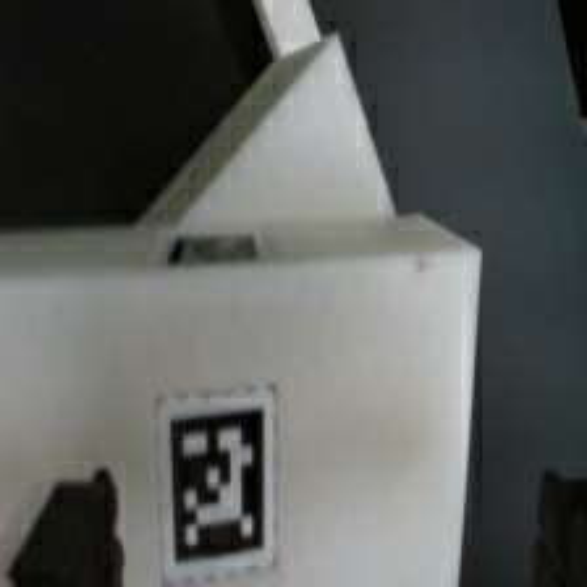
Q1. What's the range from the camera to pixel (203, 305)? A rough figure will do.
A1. 3 in

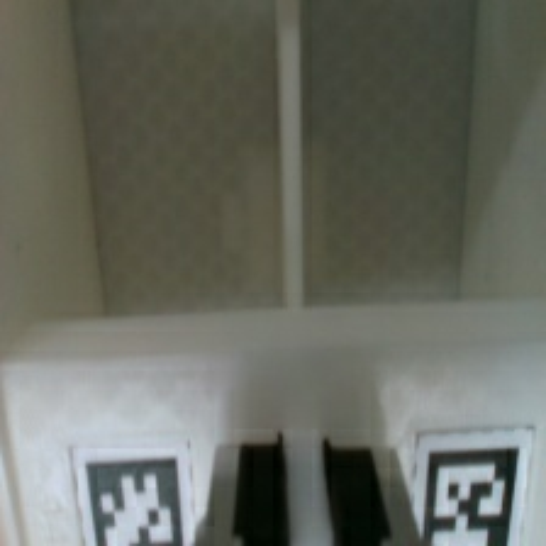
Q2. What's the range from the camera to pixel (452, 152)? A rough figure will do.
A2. 4 in

